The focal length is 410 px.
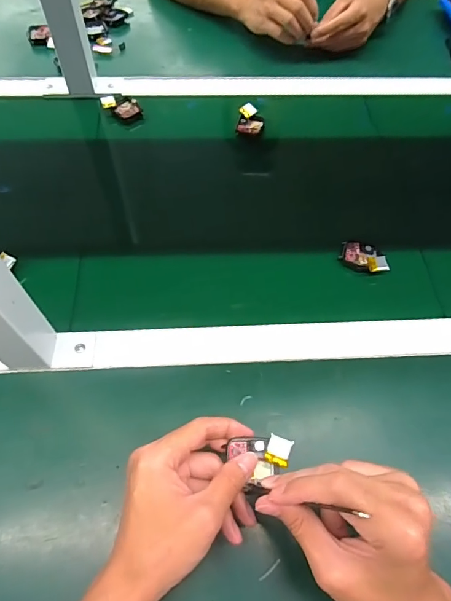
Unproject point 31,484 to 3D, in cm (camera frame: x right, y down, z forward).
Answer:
(-16.5, 15.7, 34.7)

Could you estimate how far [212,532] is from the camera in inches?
10.74

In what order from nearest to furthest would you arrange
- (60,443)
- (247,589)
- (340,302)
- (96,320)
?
(247,589) → (60,443) → (96,320) → (340,302)

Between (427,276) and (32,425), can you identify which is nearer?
(32,425)

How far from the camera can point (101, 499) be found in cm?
34.8

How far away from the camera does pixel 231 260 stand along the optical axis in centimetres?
52.2

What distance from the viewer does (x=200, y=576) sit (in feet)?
1.058

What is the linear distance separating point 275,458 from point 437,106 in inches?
23.98

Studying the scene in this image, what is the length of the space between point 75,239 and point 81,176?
0.130 metres

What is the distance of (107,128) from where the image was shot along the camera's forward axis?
24.11 inches

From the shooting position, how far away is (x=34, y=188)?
2.508 feet

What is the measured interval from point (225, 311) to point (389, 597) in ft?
1.085

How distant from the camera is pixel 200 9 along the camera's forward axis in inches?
29.48

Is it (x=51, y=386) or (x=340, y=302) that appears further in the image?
(x=340, y=302)

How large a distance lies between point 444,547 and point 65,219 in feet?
2.600

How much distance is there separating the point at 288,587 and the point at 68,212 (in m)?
0.741

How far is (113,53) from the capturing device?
67.5 cm

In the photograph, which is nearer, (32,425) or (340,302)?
(32,425)

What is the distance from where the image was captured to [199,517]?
0.273m

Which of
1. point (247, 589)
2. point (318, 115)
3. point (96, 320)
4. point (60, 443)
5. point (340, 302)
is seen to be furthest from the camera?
point (318, 115)

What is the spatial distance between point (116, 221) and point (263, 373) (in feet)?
1.853

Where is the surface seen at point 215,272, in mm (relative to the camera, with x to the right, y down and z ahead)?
(-12, -36, 522)

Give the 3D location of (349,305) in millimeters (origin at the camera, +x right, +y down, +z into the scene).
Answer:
(154, 6, 505)
